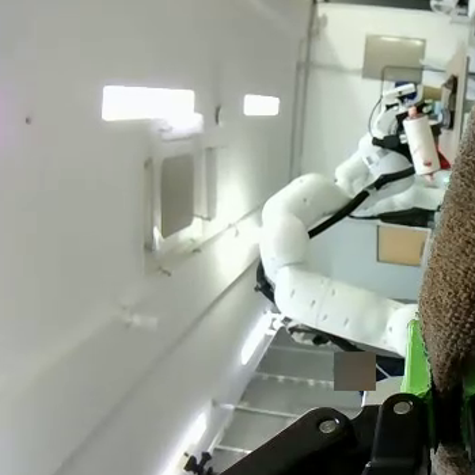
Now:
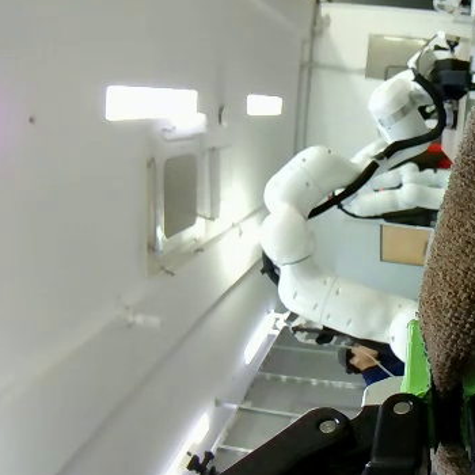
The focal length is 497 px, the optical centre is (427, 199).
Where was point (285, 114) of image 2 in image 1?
[282, 115]
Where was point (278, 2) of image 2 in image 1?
[275, 2]
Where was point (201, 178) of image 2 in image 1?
[198, 178]
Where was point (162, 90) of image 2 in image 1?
[159, 90]
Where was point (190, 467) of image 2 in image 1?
[187, 468]
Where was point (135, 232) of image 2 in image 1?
[131, 233]
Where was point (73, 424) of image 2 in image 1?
[71, 424]
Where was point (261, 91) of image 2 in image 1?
[258, 91]
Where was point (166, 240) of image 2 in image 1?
[163, 241]
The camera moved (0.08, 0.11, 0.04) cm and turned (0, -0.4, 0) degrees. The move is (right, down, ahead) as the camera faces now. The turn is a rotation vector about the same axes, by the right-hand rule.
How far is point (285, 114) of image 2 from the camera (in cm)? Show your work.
In image 1: (282, 115)
Lens distortion: too large to triangulate
Depth ≈ 545.8 cm
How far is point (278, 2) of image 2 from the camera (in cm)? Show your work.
In image 1: (275, 2)
Lens distortion: too large to triangulate
Depth ≈ 479.8 cm
